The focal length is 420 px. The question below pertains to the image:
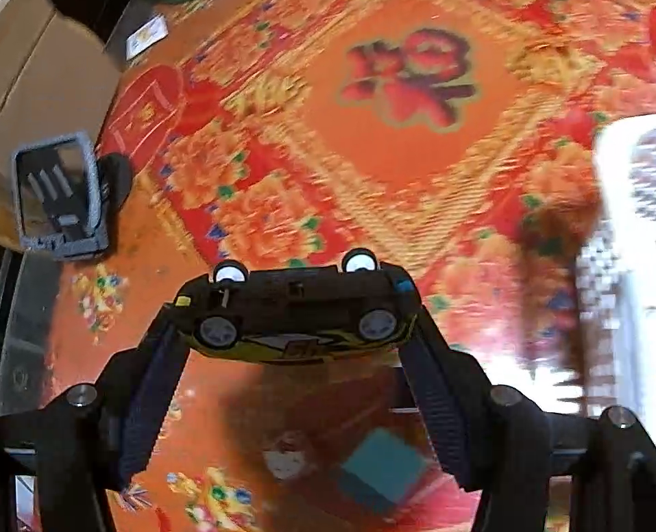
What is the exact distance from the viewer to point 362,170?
34.0 cm

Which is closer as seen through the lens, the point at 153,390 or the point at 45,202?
the point at 153,390

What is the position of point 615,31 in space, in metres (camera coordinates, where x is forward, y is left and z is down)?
(0.301, -0.295, -0.214)

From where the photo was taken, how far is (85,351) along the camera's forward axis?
36.7 centimetres

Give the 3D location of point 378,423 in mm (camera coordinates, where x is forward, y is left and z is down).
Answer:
(278, -36, 109)

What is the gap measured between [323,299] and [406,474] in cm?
18.0

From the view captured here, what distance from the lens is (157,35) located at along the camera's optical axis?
1.641 ft

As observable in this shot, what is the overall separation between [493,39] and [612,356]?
30.3cm

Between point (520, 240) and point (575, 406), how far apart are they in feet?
0.411

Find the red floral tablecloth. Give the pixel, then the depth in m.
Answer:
(402, 100), 0.350 m

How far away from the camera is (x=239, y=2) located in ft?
1.537

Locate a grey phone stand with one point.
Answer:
(58, 202)

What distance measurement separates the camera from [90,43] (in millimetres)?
422

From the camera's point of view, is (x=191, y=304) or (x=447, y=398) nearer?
(x=447, y=398)

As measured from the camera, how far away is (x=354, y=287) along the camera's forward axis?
0.107 metres

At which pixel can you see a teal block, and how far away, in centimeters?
(381, 469), 23.6 centimeters

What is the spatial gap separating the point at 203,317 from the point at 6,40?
0.436m

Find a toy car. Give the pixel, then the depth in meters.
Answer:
[296, 319], 0.104 meters

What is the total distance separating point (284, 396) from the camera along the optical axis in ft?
0.993

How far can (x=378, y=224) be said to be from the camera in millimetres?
323

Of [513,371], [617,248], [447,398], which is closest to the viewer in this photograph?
[447,398]
